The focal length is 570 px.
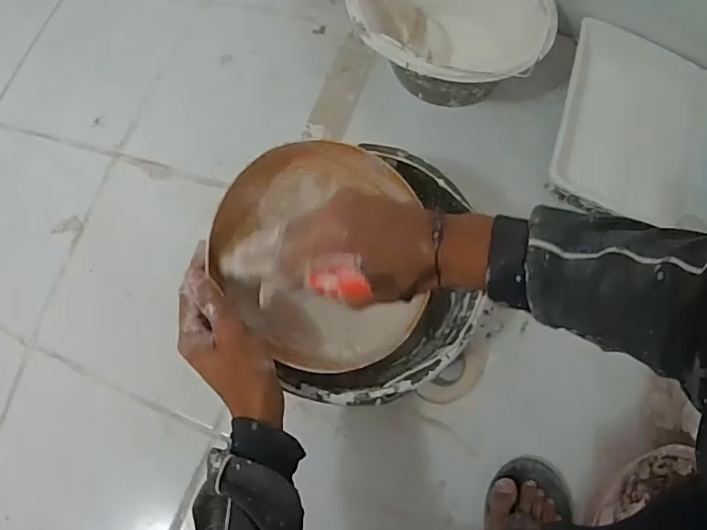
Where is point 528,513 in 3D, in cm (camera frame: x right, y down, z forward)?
(20.9, 27.2, 57.8)

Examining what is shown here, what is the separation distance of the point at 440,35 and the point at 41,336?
0.698 metres

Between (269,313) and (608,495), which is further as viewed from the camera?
(608,495)

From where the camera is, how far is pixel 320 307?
528 millimetres

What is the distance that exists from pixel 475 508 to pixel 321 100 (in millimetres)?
562

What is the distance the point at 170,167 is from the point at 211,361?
1.312 feet

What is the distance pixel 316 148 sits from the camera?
517 mm

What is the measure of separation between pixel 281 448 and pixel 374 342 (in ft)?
0.445

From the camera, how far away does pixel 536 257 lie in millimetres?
343

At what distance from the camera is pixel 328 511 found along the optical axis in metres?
0.628

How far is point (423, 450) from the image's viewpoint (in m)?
0.642

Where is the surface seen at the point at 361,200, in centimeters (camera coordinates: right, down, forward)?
(0.6, -4.4, 39.0)

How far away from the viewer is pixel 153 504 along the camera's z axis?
62.9 cm

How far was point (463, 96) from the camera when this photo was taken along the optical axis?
0.698 metres

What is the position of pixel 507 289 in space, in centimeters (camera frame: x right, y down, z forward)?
(10.2, 1.4, 36.3)

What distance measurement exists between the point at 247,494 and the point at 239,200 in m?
0.249

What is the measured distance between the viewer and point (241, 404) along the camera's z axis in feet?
1.413

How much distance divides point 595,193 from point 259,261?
472mm

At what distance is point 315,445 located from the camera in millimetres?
646
